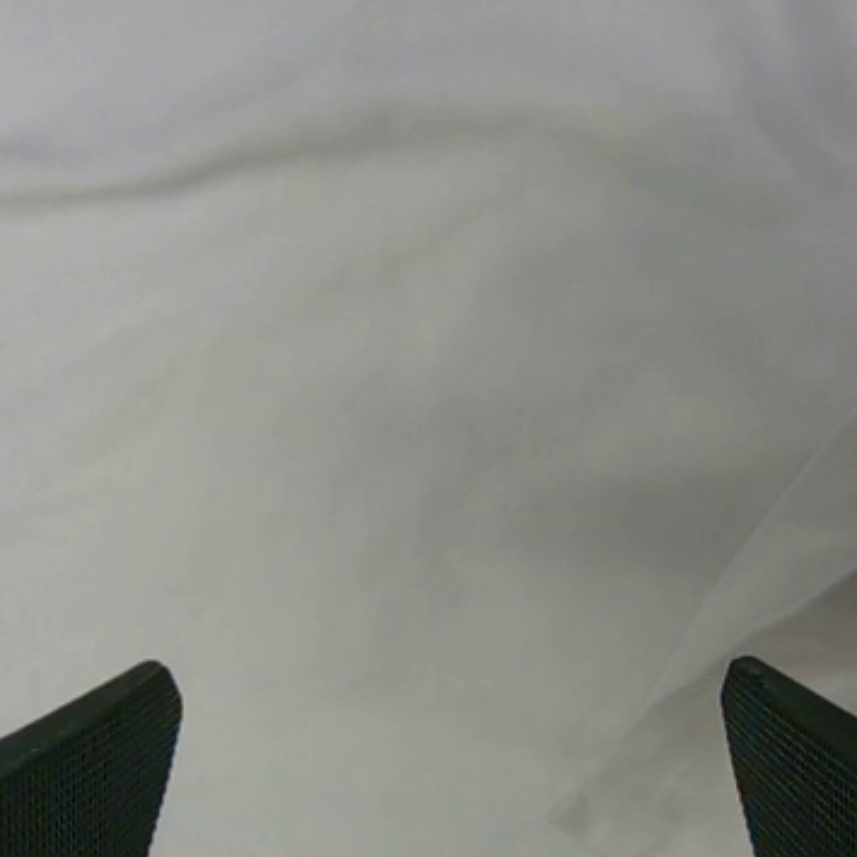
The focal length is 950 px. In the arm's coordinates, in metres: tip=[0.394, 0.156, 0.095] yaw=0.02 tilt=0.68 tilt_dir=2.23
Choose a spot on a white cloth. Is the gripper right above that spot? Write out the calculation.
White cloth: pixel (423, 358)
Spot straight below the gripper: (602, 536)
Gap right in the picture ≈ -0.043 m
Gap up in the picture ≈ 0.039 m
Picture right, in the arm's axes = (cos(yaw), sin(yaw)) = (cos(0.02), sin(0.02)) = (1.000, 0.020)
Picture up, in the arm's axes = (-sin(yaw), cos(yaw)) = (-0.020, 1.000)
Move = gap right × picture right + gap up × picture up = -0.043 × (1.000, 0.020) + 0.039 × (-0.020, 1.000) = (-0.044, 0.038) m
Target = tip + move = (0.394, 0.156) + (-0.044, 0.038) = (0.350, 0.194) m
Length of the move = √((-0.044)² + 0.038²) = 0.058 m
Lined up (within 0.02 m)? 0.058 ≥ 0.02, so no
